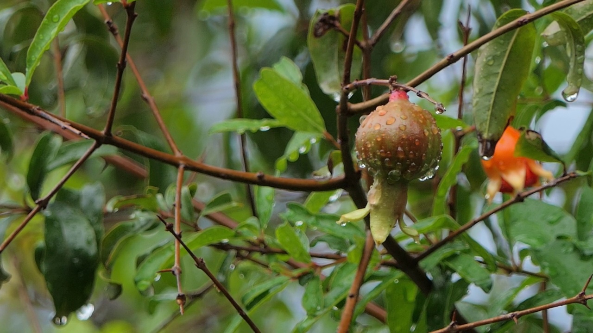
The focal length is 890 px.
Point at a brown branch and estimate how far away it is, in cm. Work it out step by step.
Position in the image: (460, 110)
Opposite edges: (453, 217), (469, 5)
Size in pixels = √((469 - 453)² + (217 - 5)²) = 213 px
Physical size ≈ 10.8 cm
Distance = focal length · physical size / size in pixels = 890 · 10.8 / 213 = 45.1 cm
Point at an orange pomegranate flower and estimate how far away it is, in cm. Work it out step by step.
Position in the image: (511, 168)
Opposite edges: (502, 133), (519, 190)
Size in pixels = √((519 - 502)² + (190 - 133)²) = 59 px
Physical size ≈ 2.8 cm
Distance = focal length · physical size / size in pixels = 890 · 2.8 / 59 = 42.2 cm
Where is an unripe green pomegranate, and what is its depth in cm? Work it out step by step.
Position in the image: (396, 157)
Opposite edges: (379, 243), (406, 93)
Size in pixels = √((406 - 379)² + (243 - 93)²) = 152 px
Physical size ≈ 5.8 cm
Distance = focal length · physical size / size in pixels = 890 · 5.8 / 152 = 34.0 cm
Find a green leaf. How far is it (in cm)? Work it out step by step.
Position in the image: (501, 76)
Opposite edges: (483, 139), (520, 10)
Size in pixels = √((520 - 483)² + (139 - 10)²) = 134 px
Physical size ≈ 5.5 cm
Distance = focal length · physical size / size in pixels = 890 · 5.5 / 134 = 36.5 cm
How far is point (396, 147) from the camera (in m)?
0.333
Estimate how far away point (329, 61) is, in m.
0.422
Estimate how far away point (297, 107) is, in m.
0.424
